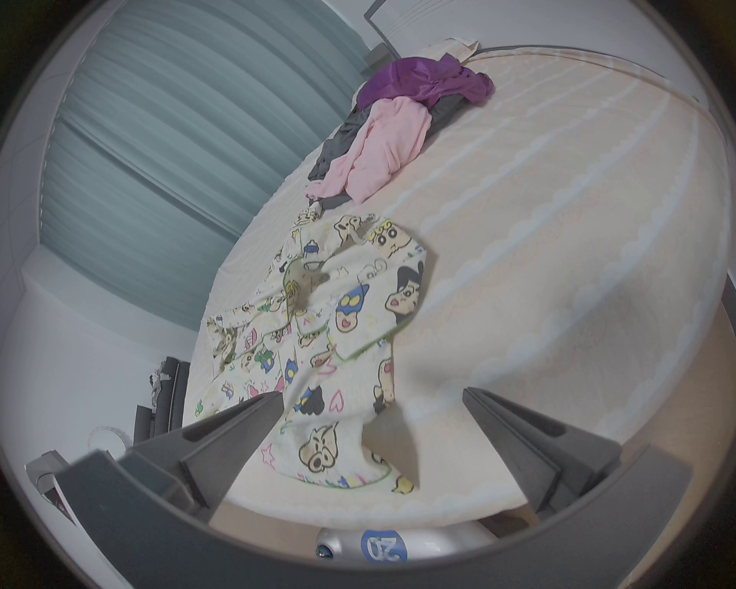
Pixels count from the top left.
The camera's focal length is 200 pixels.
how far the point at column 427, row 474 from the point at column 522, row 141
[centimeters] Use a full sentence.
The actual distance between the point at column 427, row 474 and the point at column 522, row 141 is close to 36.0 centimeters.
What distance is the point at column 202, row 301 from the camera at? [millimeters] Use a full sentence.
Along the camera's viewing axis, the point at column 202, row 301 is 1797 millimeters out.
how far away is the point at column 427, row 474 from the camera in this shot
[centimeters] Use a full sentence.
From the lens, the point at column 427, row 474 is about 10.9 centimeters away.
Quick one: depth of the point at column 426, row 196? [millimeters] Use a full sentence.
Relative to the camera, the point at column 426, row 196 sits at a depth of 231 millimeters.
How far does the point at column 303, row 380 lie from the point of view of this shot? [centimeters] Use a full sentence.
From the viewpoint of this photo, the point at column 303, row 380 is 21.2 centimeters away.
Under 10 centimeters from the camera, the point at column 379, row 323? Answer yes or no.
No
